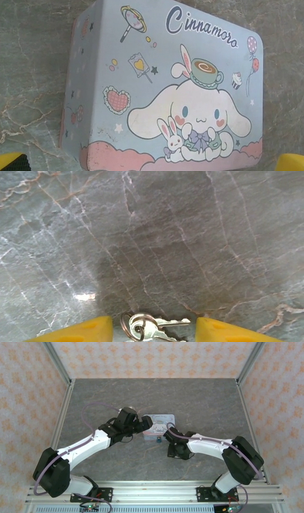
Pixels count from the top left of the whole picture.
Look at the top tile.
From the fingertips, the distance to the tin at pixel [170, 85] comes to 0.09 m.
